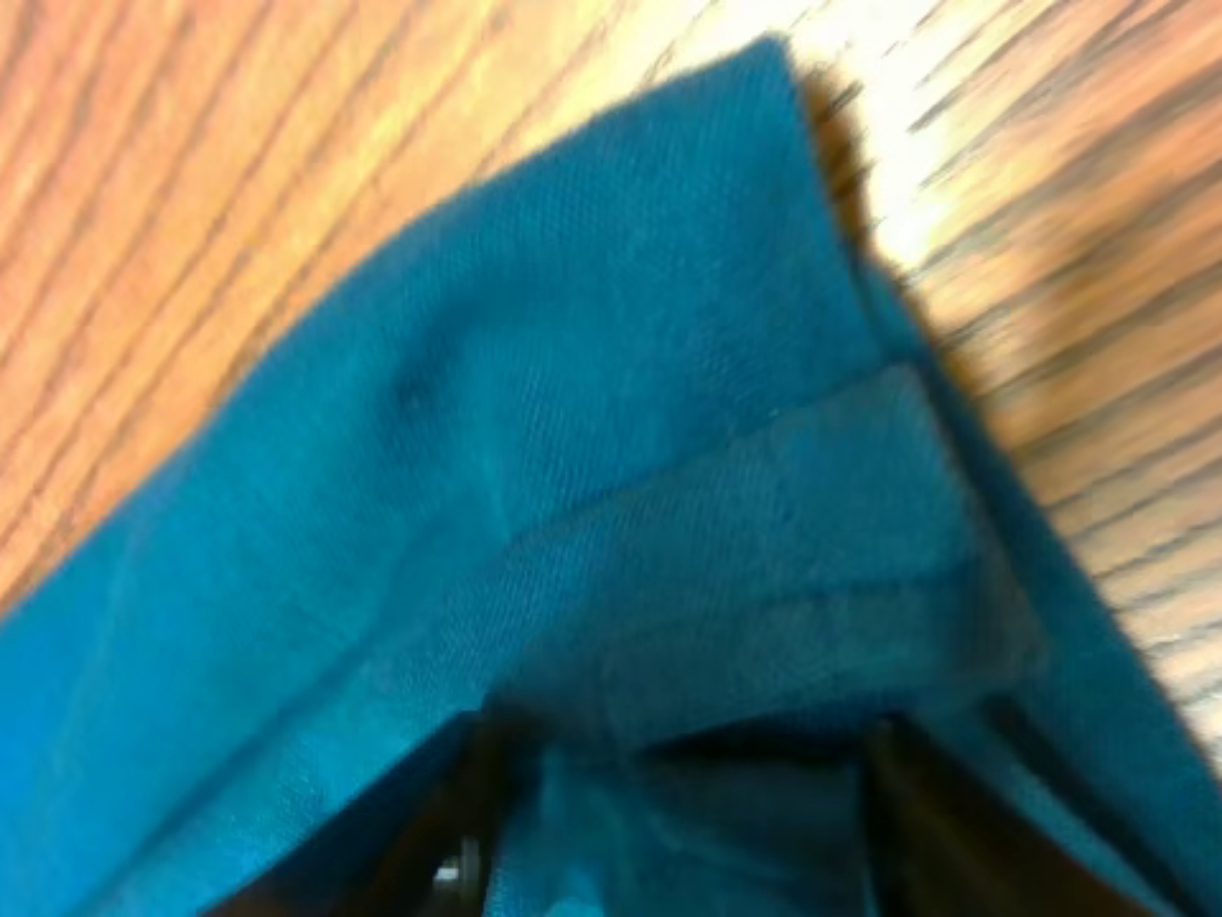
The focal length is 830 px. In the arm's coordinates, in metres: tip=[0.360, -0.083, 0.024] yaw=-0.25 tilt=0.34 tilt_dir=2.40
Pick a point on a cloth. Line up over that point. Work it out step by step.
Cloth: at (596, 487)
Where the gripper would land: (676, 758)
Error right in the picture ≈ -0.013 m
Error up in the picture ≈ 0.028 m
Picture right, in the arm's axes = (cos(yaw), sin(yaw)) = (cos(-0.25), sin(-0.25)) = (0.969, -0.247)
Picture up, in the arm's axes = (-sin(yaw), cos(yaw)) = (0.247, 0.969)
Move = error right × picture right + error up × picture up = -0.013 × (0.969, -0.247) + 0.028 × (0.247, 0.969) = (-0.006, 0.030) m
New position = tip + move = (0.360, -0.083) + (-0.006, 0.030) = (0.354, -0.053) m
Length of the move = √((-0.006)² + 0.030²) = 0.031 m
Lined up before the move (within 0.02 m)? 0.031 ≥ 0.02, so no
